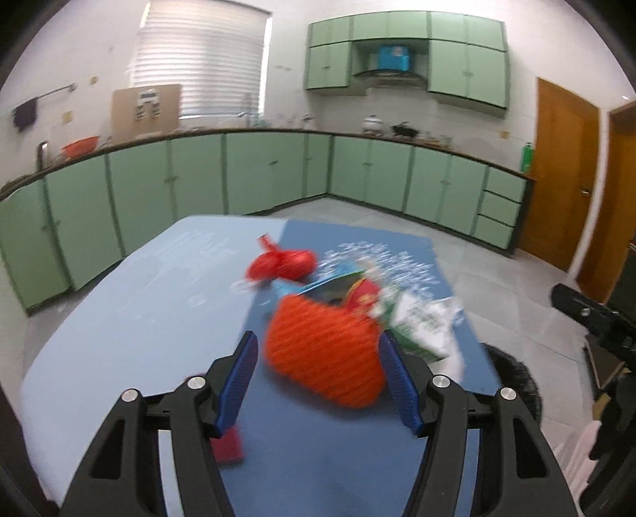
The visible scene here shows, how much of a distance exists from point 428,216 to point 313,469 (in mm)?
2356

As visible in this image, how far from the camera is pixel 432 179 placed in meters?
1.96

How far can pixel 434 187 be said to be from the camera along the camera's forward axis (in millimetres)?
1979

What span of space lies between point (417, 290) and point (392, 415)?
21.0 cm

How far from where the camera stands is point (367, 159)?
7.505ft

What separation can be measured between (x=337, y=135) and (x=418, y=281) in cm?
250.3

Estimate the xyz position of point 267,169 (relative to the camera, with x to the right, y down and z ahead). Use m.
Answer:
(-0.430, -0.863, 1.930)

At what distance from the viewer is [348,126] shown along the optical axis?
2736 millimetres

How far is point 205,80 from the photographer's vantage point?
1.52 metres

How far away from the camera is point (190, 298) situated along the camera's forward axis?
29.2 cm

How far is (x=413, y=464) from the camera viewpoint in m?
0.13

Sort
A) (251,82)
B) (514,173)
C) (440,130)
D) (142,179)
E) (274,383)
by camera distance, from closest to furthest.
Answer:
(274,383) < (142,179) < (514,173) < (251,82) < (440,130)

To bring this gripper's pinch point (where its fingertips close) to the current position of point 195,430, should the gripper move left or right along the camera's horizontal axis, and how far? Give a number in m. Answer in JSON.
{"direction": "left", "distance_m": 0.034}

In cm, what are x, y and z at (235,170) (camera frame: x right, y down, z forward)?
(-63.4, -77.4, 169.6)

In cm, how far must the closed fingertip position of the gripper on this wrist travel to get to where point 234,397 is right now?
6.3

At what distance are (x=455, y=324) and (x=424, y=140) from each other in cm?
229.4

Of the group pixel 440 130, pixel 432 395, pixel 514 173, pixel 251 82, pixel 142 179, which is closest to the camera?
pixel 432 395

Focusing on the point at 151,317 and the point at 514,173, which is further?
the point at 514,173

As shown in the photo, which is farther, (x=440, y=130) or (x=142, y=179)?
(x=440, y=130)

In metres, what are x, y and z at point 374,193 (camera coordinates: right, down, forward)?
(0.585, -0.800, 2.396)

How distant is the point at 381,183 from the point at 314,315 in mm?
2387

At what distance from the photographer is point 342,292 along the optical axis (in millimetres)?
285

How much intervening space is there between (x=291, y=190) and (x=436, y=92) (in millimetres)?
1750

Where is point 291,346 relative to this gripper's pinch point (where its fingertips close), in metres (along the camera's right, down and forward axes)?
(-0.021, 0.026, 0.055)

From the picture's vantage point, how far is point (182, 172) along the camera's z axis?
1359 mm

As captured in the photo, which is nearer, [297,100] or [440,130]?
[440,130]

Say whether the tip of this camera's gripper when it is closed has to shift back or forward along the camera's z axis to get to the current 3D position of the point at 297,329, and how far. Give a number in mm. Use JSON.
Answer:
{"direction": "forward", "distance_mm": 58}
